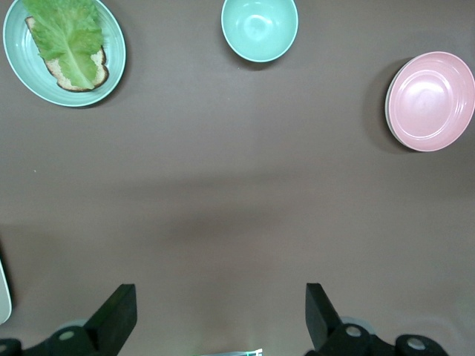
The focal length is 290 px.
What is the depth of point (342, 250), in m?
0.67
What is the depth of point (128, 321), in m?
0.14
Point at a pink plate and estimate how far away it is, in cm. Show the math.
Pixel: (432, 101)
Endpoints: (429, 53), (429, 151)
Apparent size = 151 − 53 = 98 px
Real size ≈ 20.1 cm
Depth = focal length × real size / apparent size = 290 × 20.1 / 98 = 59.5 cm
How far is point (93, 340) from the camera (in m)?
0.11
